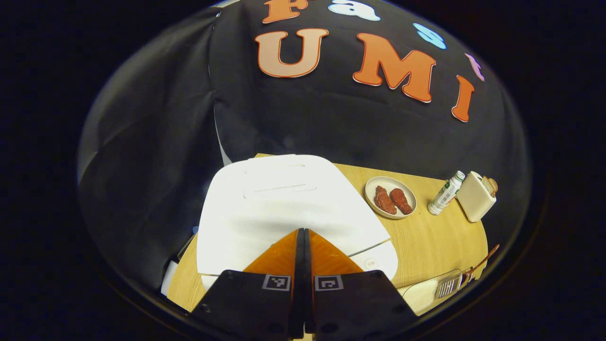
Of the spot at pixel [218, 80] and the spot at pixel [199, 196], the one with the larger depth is the spot at pixel [199, 196].
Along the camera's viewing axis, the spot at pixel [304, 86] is 55 cm out.
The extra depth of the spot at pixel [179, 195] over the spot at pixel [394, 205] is 15 cm.
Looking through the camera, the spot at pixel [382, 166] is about 69 cm away.
